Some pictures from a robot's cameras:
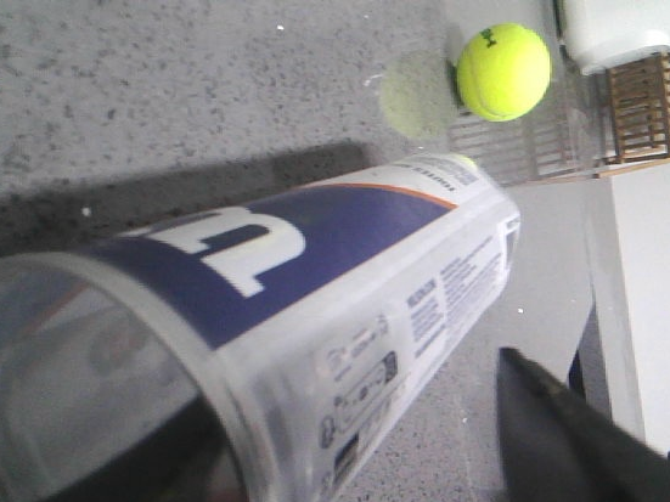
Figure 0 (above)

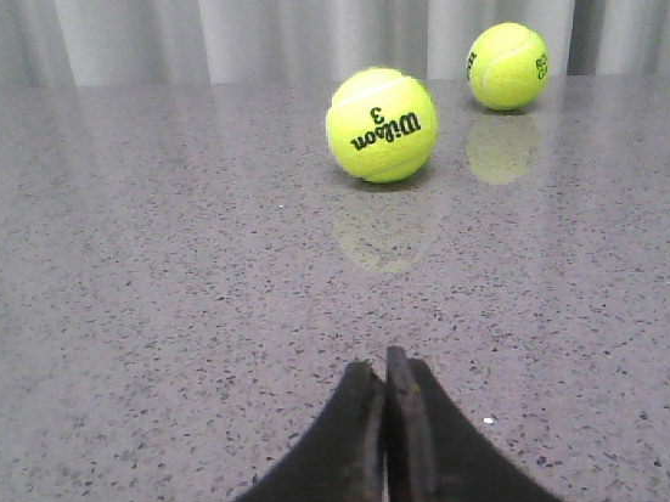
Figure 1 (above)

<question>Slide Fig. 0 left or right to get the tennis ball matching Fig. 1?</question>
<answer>left</answer>
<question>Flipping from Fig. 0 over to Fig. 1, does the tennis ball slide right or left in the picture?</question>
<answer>left</answer>
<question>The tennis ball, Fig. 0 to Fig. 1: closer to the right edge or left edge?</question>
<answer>left edge</answer>
